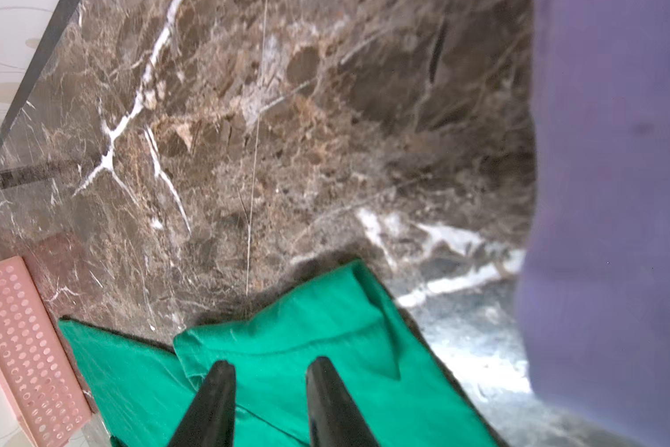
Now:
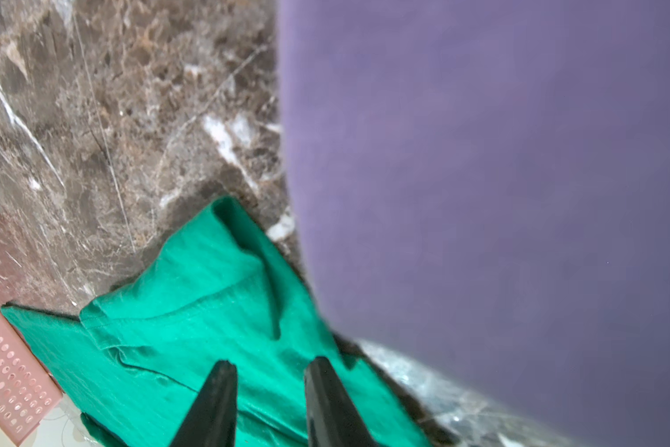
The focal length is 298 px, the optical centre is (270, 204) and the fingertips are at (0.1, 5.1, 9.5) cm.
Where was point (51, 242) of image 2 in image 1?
[151, 272]
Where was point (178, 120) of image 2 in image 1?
[333, 205]
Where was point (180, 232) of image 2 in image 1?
[311, 285]
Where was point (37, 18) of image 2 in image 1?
[221, 115]
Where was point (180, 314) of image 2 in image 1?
[289, 353]
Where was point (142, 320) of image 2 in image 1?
[246, 355]
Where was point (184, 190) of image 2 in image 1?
[320, 255]
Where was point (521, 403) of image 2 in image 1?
out of view
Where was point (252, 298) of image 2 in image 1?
[370, 343]
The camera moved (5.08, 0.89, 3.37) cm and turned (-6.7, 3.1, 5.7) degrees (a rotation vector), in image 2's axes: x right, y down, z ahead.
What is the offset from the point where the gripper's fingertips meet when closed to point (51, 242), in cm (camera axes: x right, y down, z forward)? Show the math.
Same point in image 1: (151, 272)
Lens distortion: small
Without the rotation = (151, 272) rotated by (6.7, -3.1, -5.7) degrees = (140, 249)
Shift in x = 140 − 51 = 89 px
Pixels from centre = 140 − 270 = -130 px
Depth = (focal length × move right − pixels from centre × move ahead) ÷ shift = (298 × 5.08 − (-130) × 3.37) ÷ 89 = (1513.84 − (-438.1)) ÷ 89 = 1951.94 ÷ 89 = 21.9 cm
Right of the camera ≈ -16.2 cm
Down from the camera ≈ 2.6 cm
Offset = (right, down, depth) − fingertips = (-16.2, 2.6, 21.9) − (0.1, 5.1, 9.5) = (-16.3, -2.5, 12.4) cm
Between the fingers? no
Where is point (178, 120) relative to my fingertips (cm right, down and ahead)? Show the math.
Same point in image 1: (333, 205)
Lens distortion: small
Without the rotation = (333, 205) rotated by (6.7, -3.1, -5.7) degrees = (315, 165)
Shift in x = 315 − 178 = 137 px
Pixels from centre = 315 − 270 = 45 px
Depth = (focal length × move right − pixels from centre × move ahead) ÷ shift = (298 × 5.08 − 45 × 3.37) ÷ 137 = (1513.84 − 151.65) ÷ 137 = 1362.19 ÷ 137 = 9.9 cm
Right of the camera ≈ -3.1 cm
Down from the camera ≈ -2.6 cm
Offset = (right, down, depth) − fingertips = (-3.1, -2.6, 9.9) − (0.1, 5.1, 9.5) = (-3.2, -7.7, 0.4) cm
Between the fingers? no
